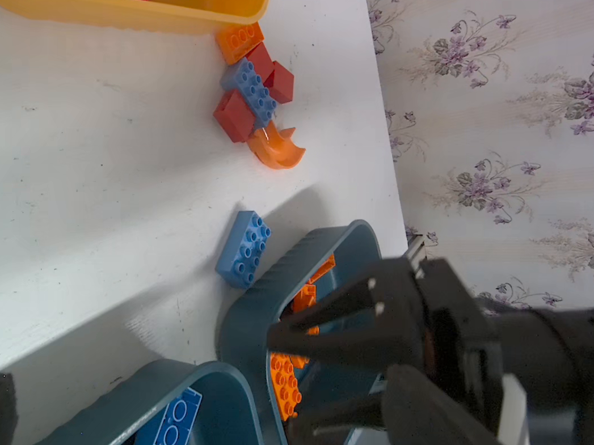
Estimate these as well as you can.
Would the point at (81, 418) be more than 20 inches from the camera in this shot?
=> No
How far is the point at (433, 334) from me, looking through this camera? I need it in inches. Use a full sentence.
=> From the viewpoint of this photo, the point at (433, 334) is 8.6 inches away.
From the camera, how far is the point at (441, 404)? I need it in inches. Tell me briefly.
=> The depth of the point at (441, 404) is 3.6 inches.
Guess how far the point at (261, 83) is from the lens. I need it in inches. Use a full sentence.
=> As far as I can tell, the point at (261, 83) is 15.2 inches from the camera.
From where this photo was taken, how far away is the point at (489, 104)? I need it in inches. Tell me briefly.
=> The depth of the point at (489, 104) is 29.6 inches.
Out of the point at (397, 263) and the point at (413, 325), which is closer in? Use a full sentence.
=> Between the point at (397, 263) and the point at (413, 325), the one that comes first in depth is the point at (413, 325).
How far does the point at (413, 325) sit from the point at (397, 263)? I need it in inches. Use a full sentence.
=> A straight line from the point at (397, 263) to the point at (413, 325) would be 1.8 inches long.
